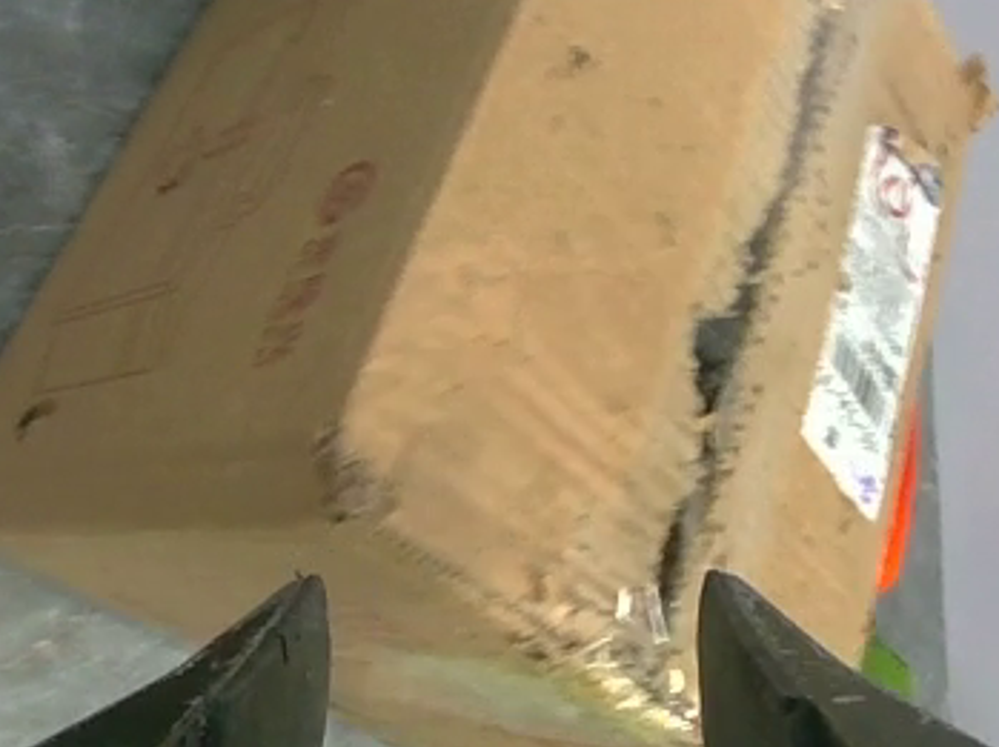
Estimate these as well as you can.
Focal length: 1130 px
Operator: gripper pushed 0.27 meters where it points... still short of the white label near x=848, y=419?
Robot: no
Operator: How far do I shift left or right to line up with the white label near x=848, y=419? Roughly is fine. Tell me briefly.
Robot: Laterally, the white label near x=848, y=419 lies away from the gripper tips by 0.09 meters right.
